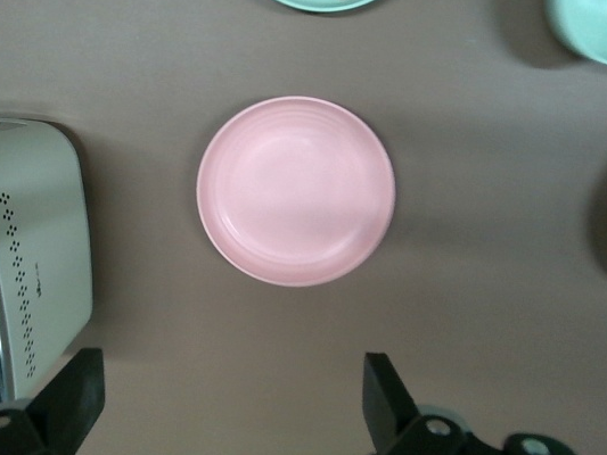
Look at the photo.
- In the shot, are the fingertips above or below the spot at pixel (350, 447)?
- The fingertips appear above the spot at pixel (350, 447) in the shot.
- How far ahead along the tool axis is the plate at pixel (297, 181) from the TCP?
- 30.8cm more.
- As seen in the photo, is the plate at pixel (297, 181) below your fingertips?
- No.
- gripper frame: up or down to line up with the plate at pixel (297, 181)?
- Move up.
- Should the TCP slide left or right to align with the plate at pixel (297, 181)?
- Right, as far as I can tell.
